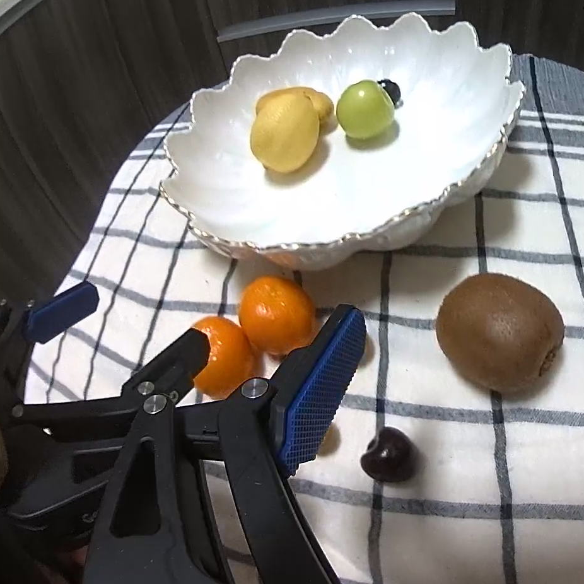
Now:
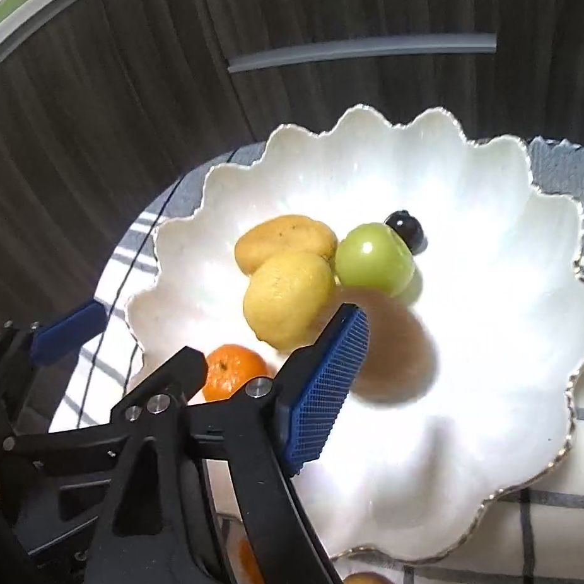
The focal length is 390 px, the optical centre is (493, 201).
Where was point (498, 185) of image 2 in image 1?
[454, 57]
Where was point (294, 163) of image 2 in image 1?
[303, 54]
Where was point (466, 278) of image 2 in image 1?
[431, 117]
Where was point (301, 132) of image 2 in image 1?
[309, 35]
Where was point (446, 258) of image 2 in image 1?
[417, 112]
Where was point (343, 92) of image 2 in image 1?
hidden
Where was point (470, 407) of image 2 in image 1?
[434, 184]
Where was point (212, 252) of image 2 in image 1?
[235, 115]
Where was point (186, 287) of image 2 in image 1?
[212, 135]
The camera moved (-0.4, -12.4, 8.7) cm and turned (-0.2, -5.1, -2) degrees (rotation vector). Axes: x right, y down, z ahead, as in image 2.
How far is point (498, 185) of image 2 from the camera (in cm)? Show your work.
Same point in image 1: (454, 57)
Lens distortion: too large to triangulate
Estimated depth ≈ 24.8 cm
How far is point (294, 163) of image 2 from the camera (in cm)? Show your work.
Same point in image 1: (303, 54)
Lens distortion: too large to triangulate
Estimated depth ≈ 26.6 cm
